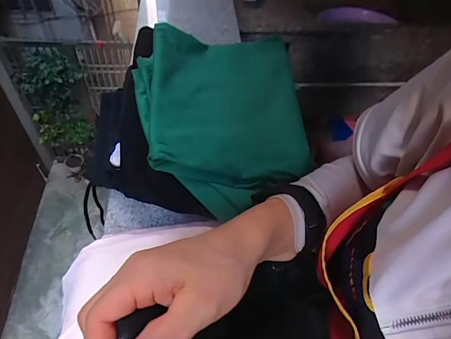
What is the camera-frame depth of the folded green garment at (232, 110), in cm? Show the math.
Opposite edges: (223, 45), (223, 220)
True size across the line of sight ~ 20.2 cm
Size in the image = 220 - 45 = 175 px
Focal length ~ 340 px
Depth = focal length * true size / size in the image = 340 * 20.2 / 175 = 39.2 cm
